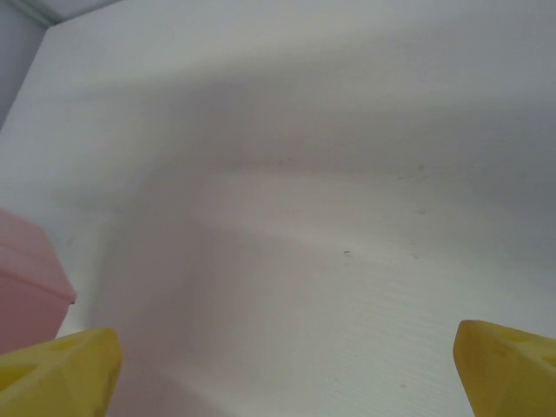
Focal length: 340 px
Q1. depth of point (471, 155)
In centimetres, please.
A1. Looks like 20.3 centimetres.

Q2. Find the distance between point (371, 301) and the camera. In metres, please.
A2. 0.208 metres or so.

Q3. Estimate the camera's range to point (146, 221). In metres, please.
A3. About 0.336 metres from the camera.

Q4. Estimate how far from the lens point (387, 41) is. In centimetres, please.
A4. The depth is 25.7 centimetres.

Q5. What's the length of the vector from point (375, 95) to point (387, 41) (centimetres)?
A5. Roughly 4.6 centimetres.

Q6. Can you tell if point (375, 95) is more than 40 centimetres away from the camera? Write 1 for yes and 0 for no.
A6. 0

